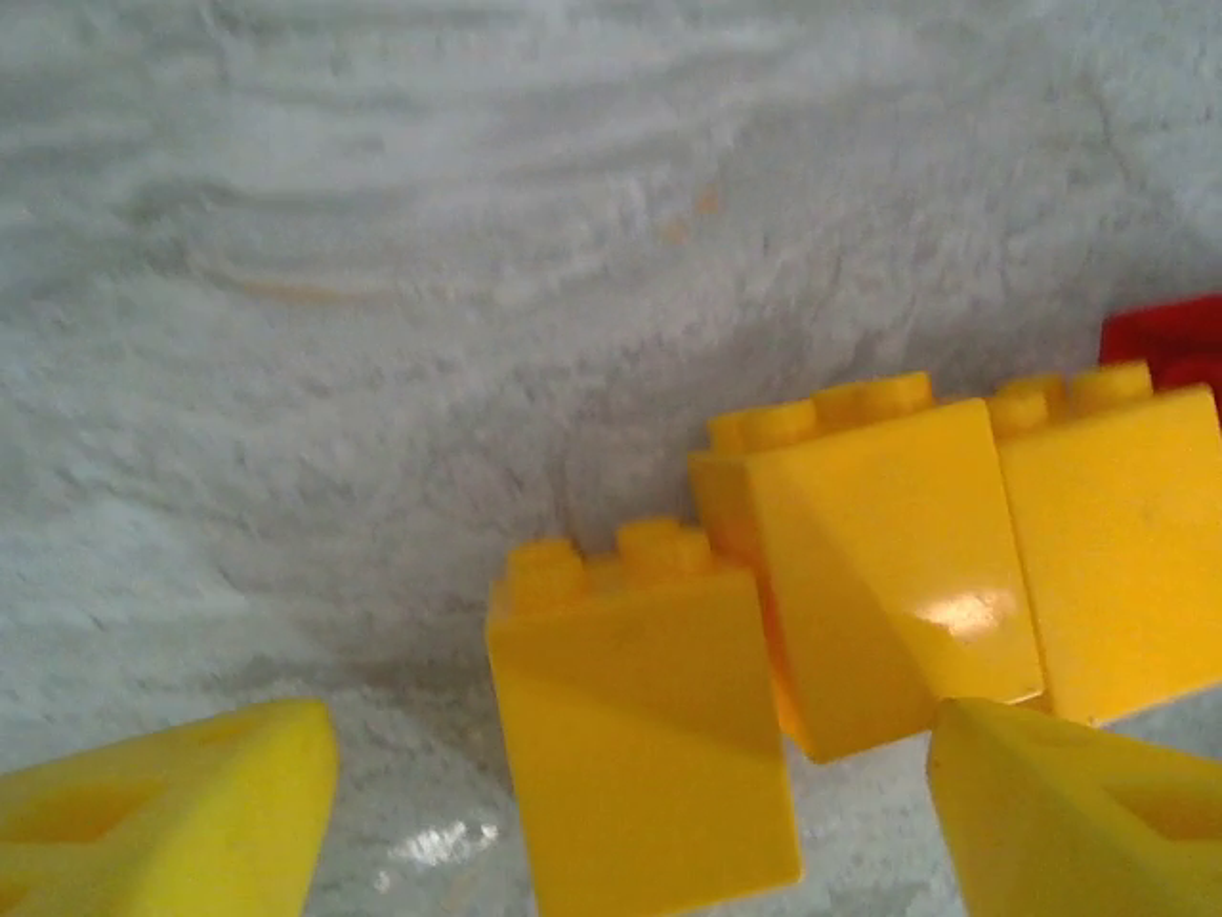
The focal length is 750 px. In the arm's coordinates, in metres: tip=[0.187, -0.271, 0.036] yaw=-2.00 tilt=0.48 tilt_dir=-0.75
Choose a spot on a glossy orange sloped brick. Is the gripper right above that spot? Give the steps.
Glossy orange sloped brick: pixel (640, 747)
Where the gripper would land: (630, 741)
Error right in the image ≈ 0.000 m
Error up in the image ≈ 0.002 m
Image right, in the arm's axes = (cos(yaw), sin(yaw)) = (cos(-2.00), sin(-2.00)) = (-0.416, -0.909)
Image up, in the arm's axes = (-sin(yaw), cos(yaw)) = (0.909, -0.416)
Move = error right · image right + error up · image up = 0.000 · (-0.416, -0.909) + 0.002 · (0.909, -0.416) = (0.002, -0.001) m
Target = tip + move = (0.187, -0.271) + (0.002, -0.001) = (0.189, -0.272) m
Distance to move = √(0.002² + (-0.001)²) = 0.002 m
Lined up (within 0.02 m)? 0.002 < 0.02, so yes
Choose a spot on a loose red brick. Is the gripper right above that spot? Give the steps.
Loose red brick: pixel (1165, 344)
Where the gripper would land: (630, 741)
Error right in the image ≈ 0.089 m
Error up in the image ≈ 0.054 m
Image right, in the arm's axes = (cos(yaw), sin(yaw)) = (cos(-2.00), sin(-2.00)) = (-0.416, -0.909)
Image up, in the arm's axes = (-sin(yaw), cos(yaw)) = (0.909, -0.416)
Move = error right · image right + error up · image up = 0.089 · (-0.416, -0.909) + 0.054 · (0.909, -0.416) = (0.012, -0.103) m
Target = tip + move = (0.187, -0.271) + (0.012, -0.103) = (0.199, -0.374) m
Distance to move = √(0.012² + (-0.103)²) = 0.104 m
Lined up (within 0.02 m)? 0.104 ≥ 0.02, so no
